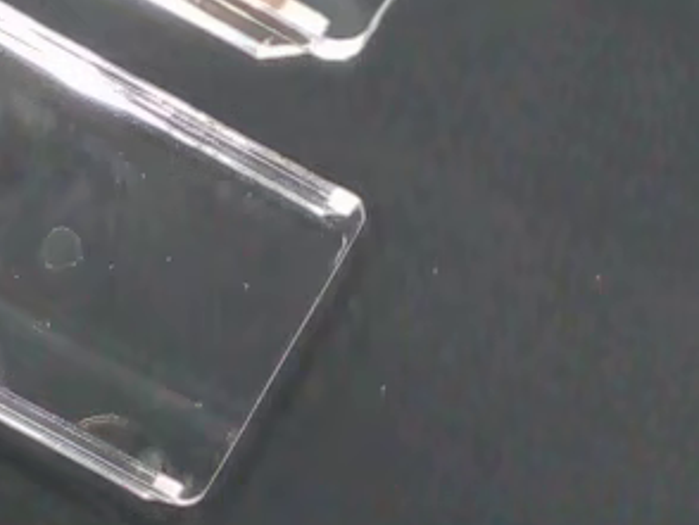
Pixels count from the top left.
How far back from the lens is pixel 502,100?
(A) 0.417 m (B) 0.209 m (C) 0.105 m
(A) 0.417 m
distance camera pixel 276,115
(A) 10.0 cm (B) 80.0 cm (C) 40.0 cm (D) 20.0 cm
(C) 40.0 cm
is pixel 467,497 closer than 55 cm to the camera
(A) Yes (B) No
(A) Yes
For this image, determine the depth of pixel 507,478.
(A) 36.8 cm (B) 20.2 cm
(A) 36.8 cm
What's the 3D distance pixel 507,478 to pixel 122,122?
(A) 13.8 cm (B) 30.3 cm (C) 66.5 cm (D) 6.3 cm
(A) 13.8 cm
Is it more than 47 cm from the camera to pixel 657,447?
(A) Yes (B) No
(B) No
